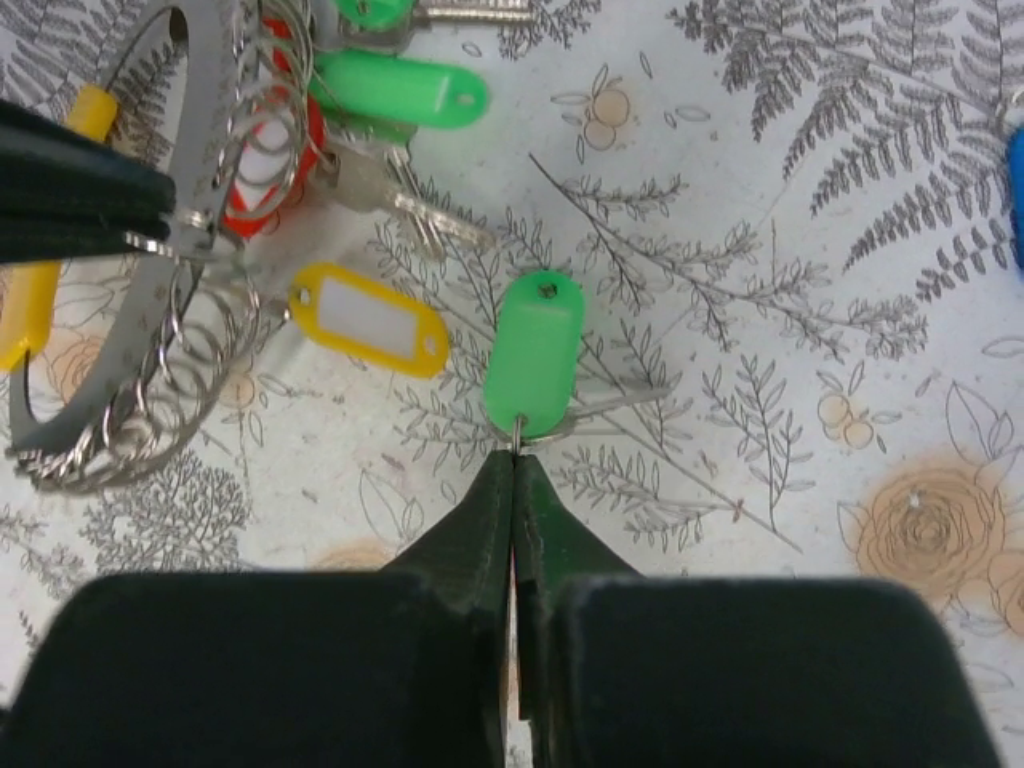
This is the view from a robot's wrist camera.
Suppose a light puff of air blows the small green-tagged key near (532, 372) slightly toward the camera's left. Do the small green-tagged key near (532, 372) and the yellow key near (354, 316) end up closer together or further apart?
Closer together.
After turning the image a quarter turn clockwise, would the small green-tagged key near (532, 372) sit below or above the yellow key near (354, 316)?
Below.
